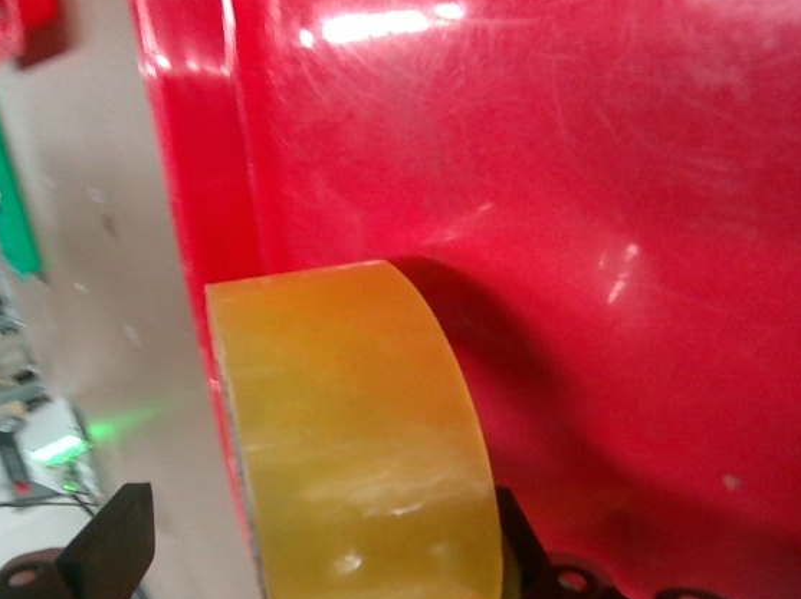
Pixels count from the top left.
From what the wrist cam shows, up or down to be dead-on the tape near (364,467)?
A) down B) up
B) up
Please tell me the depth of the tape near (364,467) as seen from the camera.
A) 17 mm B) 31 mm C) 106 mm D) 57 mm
C) 106 mm
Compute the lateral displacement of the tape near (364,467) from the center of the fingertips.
right by 11 mm
